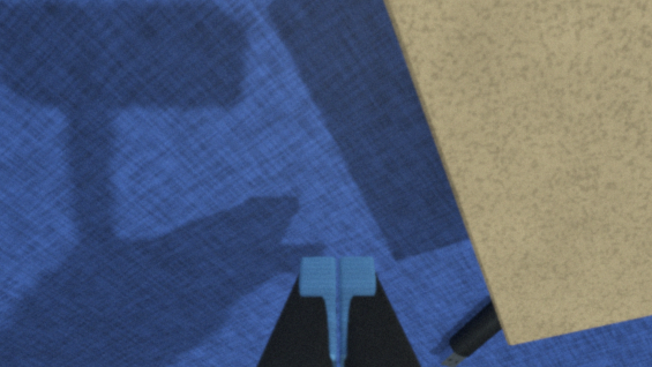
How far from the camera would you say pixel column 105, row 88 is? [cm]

13.8

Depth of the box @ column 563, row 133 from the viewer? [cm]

8.0

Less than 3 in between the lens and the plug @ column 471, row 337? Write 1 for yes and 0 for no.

0

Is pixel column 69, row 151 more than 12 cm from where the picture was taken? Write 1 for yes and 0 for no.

1

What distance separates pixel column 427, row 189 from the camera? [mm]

158

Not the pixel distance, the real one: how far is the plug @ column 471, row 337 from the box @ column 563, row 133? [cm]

14.3

